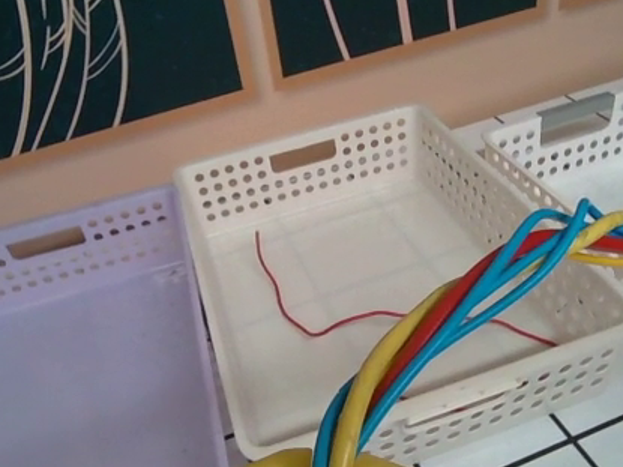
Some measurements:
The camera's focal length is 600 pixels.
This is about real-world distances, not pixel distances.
Between the spot at (416, 239) and the spot at (6, 404), what's the distance? Reply in plain English. Just about 14.8in.
How far off is the spot at (302, 224) from whoever took this picture? Reply in plain English. Its depth is about 23.5in.
Checking: how far is the spot at (74, 144) from the spot at (425, 377)? Reply in plain English. ~15.6in
